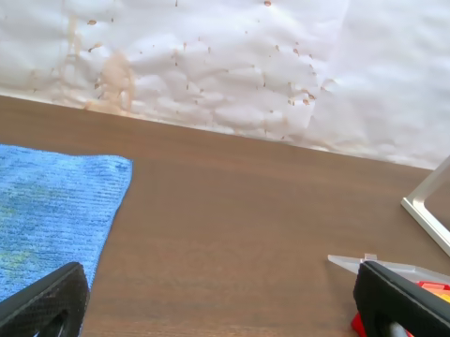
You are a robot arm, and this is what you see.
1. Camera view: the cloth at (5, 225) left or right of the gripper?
Looks like left.
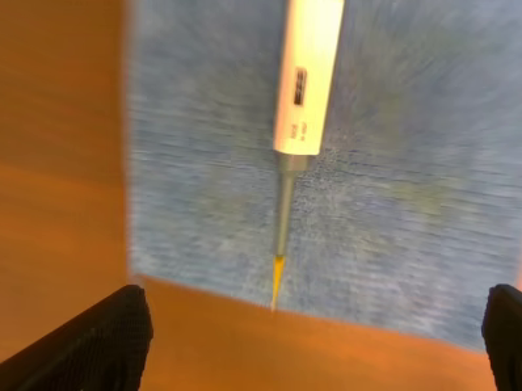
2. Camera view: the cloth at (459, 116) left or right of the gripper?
Looks like right.
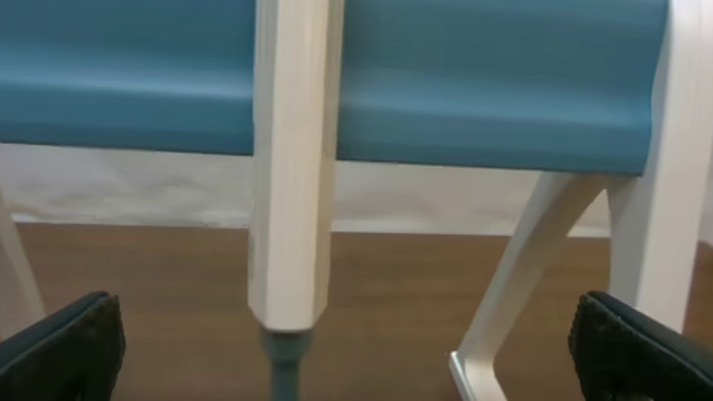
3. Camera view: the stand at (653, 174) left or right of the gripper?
Looks like right.
